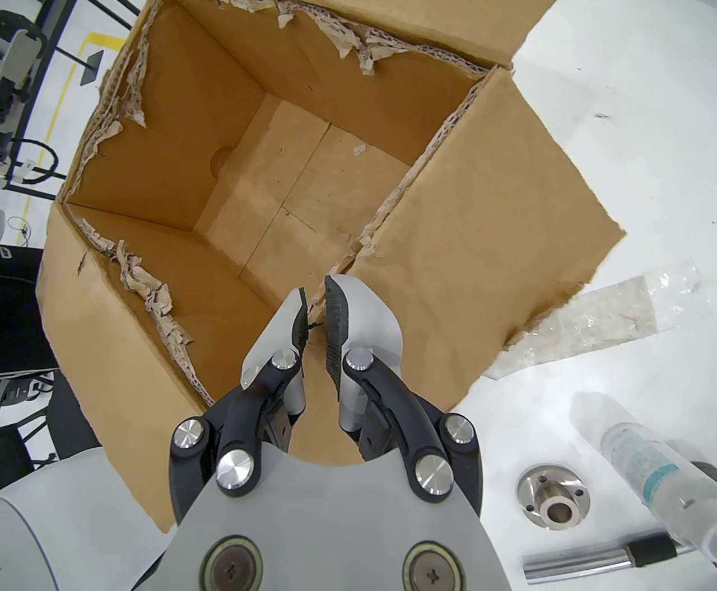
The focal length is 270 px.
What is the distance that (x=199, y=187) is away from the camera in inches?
14.13

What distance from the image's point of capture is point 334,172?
30.7 cm

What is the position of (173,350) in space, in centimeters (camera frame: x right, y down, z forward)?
(-11.2, 4.0, 18.6)

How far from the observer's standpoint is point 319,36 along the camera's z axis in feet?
0.512

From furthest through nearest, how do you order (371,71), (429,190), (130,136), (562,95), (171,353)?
1. (130,136)
2. (562,95)
3. (171,353)
4. (371,71)
5. (429,190)

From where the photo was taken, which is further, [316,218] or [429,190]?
[316,218]

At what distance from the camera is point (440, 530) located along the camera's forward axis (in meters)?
0.050

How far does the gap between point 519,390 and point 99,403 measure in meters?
0.352

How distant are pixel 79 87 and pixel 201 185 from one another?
104.60 inches

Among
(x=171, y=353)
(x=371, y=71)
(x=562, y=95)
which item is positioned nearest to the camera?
(x=371, y=71)

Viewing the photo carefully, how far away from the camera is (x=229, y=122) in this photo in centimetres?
33.1

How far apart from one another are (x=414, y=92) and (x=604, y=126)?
19.1 cm

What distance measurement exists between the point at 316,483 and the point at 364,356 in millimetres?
36

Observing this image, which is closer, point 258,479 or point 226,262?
point 258,479

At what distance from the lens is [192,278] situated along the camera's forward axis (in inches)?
10.94

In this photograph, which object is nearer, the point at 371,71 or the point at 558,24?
the point at 371,71

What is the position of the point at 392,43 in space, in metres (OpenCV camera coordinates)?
(0.028, -0.125, 0.127)

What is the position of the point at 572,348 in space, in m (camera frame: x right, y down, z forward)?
(0.200, 0.047, 0.213)

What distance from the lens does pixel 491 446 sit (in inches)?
9.35

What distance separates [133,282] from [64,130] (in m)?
2.860

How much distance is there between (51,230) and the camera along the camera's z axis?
249 millimetres

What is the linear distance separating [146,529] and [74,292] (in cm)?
29.9

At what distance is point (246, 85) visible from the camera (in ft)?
1.028
